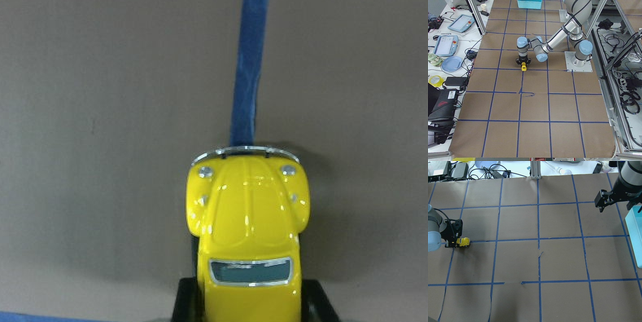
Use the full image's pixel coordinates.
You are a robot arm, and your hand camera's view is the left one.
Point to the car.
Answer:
[248,213]

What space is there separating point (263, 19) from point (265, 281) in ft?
0.327

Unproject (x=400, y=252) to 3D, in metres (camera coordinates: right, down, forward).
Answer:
(0.082, 0.040, 0.164)

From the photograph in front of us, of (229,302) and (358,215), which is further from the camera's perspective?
(358,215)

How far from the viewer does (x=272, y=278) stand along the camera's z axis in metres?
0.132

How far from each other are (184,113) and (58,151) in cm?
5.5

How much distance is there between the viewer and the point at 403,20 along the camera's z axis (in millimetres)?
149

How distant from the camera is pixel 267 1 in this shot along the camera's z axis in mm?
148

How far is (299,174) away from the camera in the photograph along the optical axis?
5.69 inches

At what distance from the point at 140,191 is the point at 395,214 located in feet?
0.363

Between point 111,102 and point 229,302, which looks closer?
point 229,302

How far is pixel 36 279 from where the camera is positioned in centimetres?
16.7

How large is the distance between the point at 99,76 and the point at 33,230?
0.072 m

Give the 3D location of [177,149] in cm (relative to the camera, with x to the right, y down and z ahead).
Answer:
(-1.5, -0.5, 15.8)

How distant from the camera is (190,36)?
0.494ft

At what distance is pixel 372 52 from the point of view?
0.151 m

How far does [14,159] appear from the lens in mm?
159
